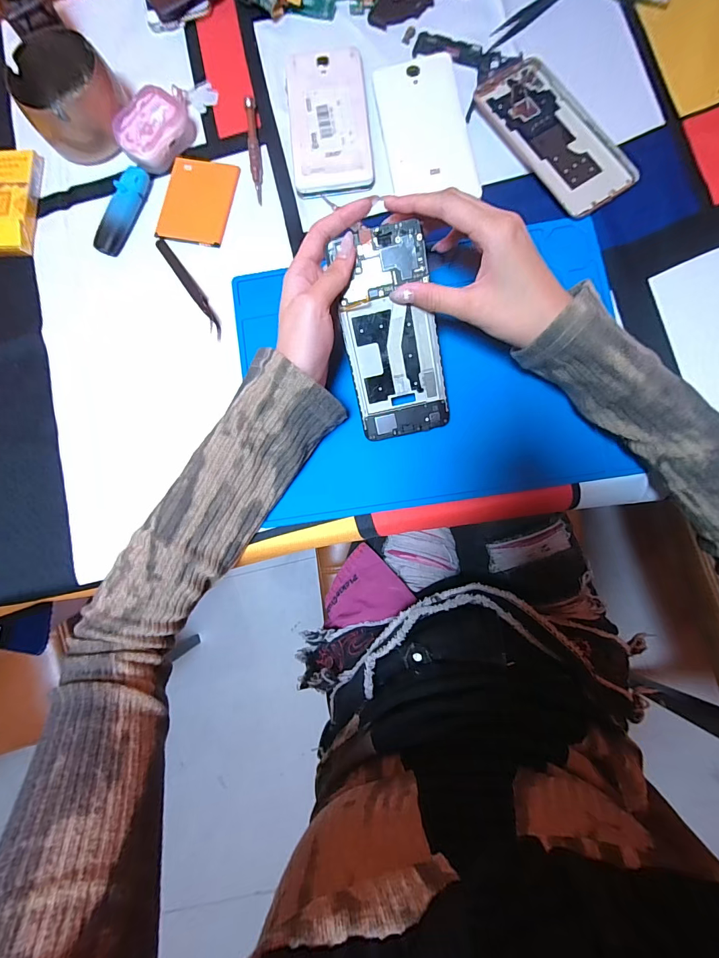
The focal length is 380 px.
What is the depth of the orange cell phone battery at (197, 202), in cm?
35.7
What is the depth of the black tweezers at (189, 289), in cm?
34.7
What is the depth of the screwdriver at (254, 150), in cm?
35.8
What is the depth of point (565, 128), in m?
0.34
